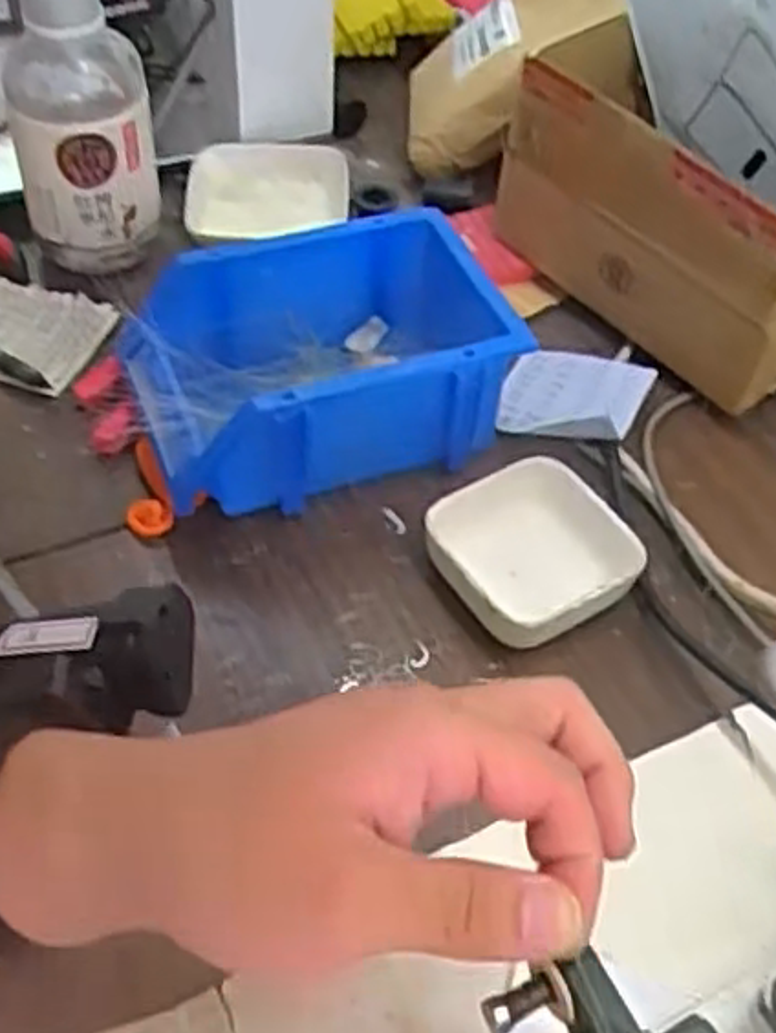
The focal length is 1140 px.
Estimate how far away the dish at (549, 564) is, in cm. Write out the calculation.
Endpoints: (482, 477), (590, 619)
True size ≈ 8.4 cm
Size in pixels = √((590 - 482)² + (619 - 477)²) = 178 px
Depth = focal length × true size / size in pixels = 1140 × 8.4 / 178 = 53.8 cm
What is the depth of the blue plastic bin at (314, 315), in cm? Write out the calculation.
Endpoints: (149, 437), (530, 330)
True size ≈ 20.1 cm
Size in pixels = √((530 - 149)² + (437 - 330)²) = 396 px
Depth = focal length × true size / size in pixels = 1140 × 20.1 / 396 = 57.9 cm
